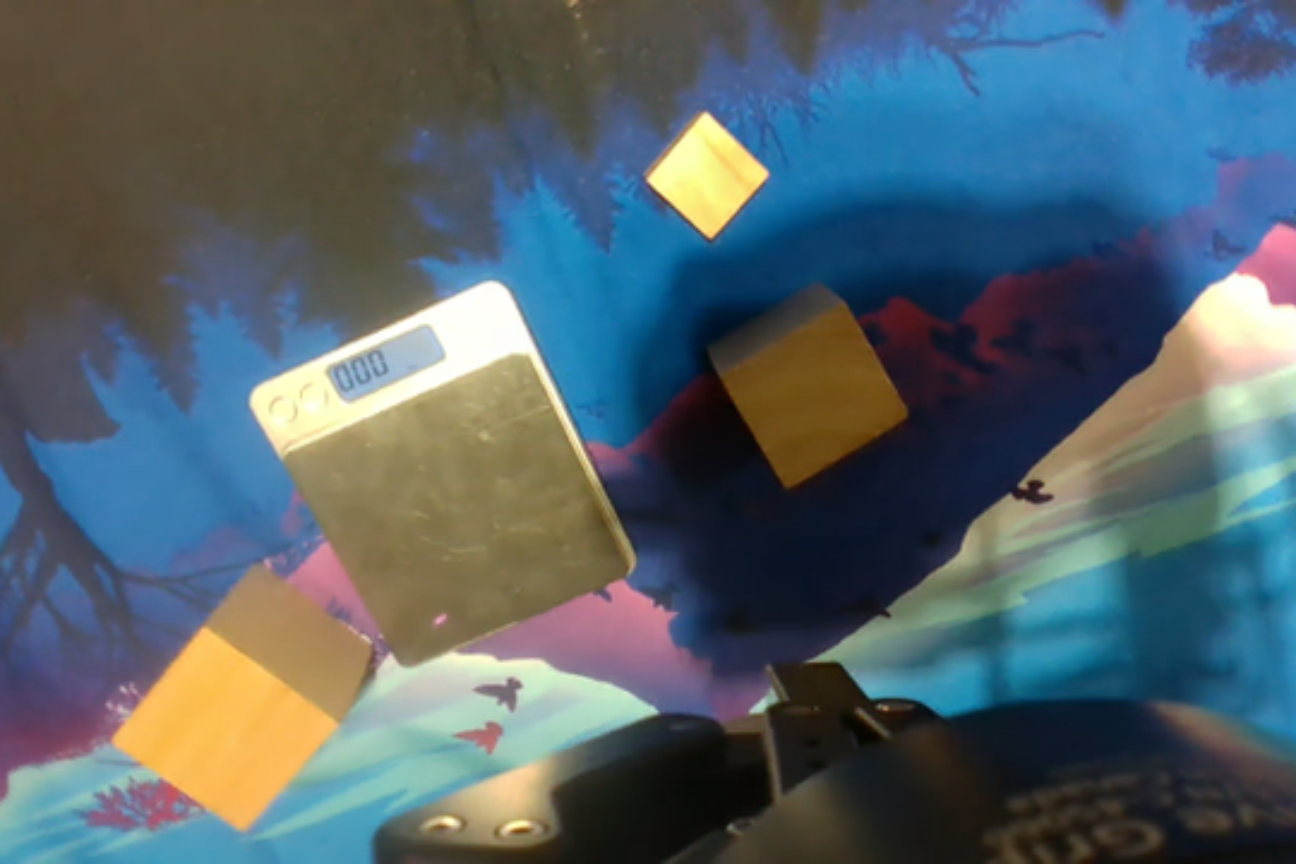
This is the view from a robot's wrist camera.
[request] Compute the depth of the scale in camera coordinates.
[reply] approximately 0.404 meters
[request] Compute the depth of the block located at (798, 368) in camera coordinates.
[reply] approximately 0.364 meters
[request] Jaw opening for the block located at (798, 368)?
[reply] approximately 0.049 meters
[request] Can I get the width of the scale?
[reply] approximately 0.104 meters
